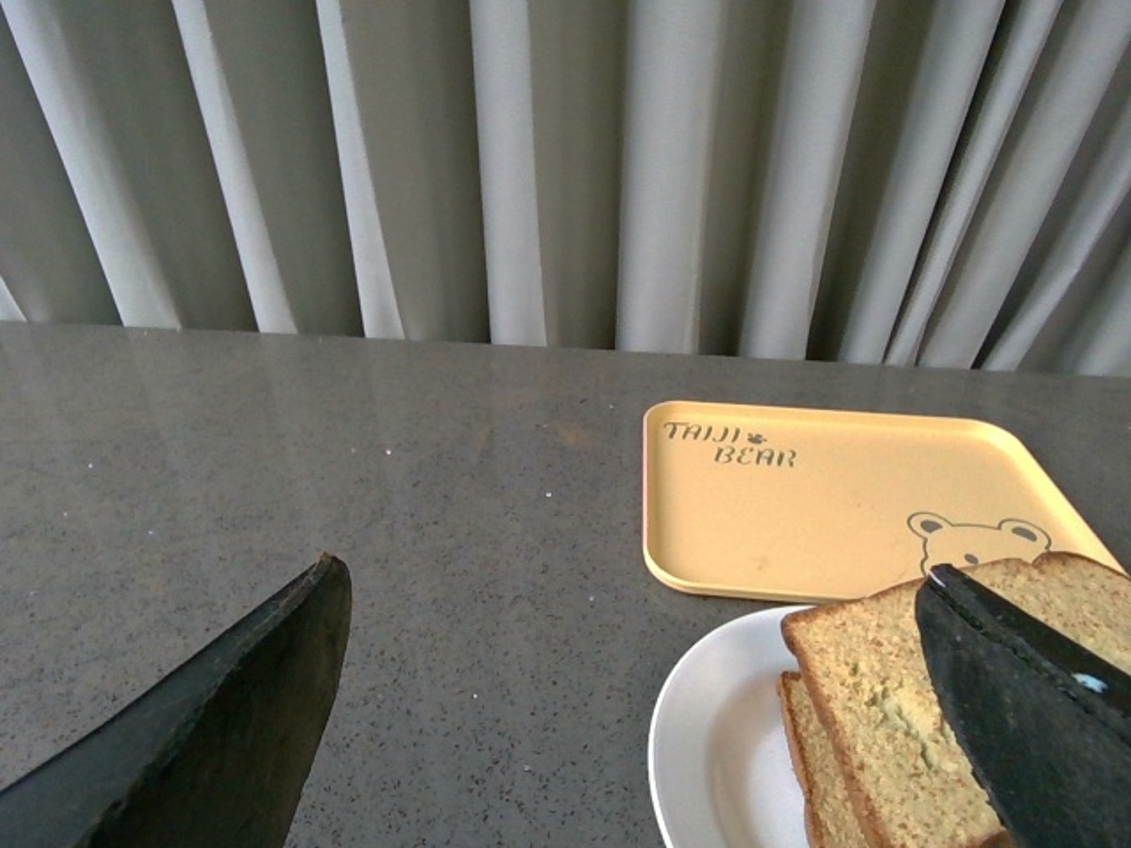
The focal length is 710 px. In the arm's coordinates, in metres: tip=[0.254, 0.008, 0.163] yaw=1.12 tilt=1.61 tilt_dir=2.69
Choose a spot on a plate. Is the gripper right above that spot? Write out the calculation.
Plate: at (707, 744)
Where the gripper would land: below the picture
Error right in the picture ≈ 0.066 m
Error up in the picture ≈ 0.148 m
Picture right, in the arm's axes = (cos(yaw), sin(yaw)) = (cos(1.12), sin(1.12)) = (0.436, 0.900)
Picture up, in the arm's axes = (-sin(yaw), cos(yaw)) = (-0.900, 0.436)
Move = error right * picture right + error up * picture up = 0.066 * (0.436, 0.900) + 0.148 * (-0.900, 0.436) = (-0.104, 0.124) m
Target = tip + move = (0.254, 0.008) + (-0.104, 0.124) = (0.150, 0.132) m
Distance to move = sqrt((-0.104)^2 + 0.124^2) = 0.162 m
Lined up (within 0.02 m)? 0.162 >= 0.02, so no
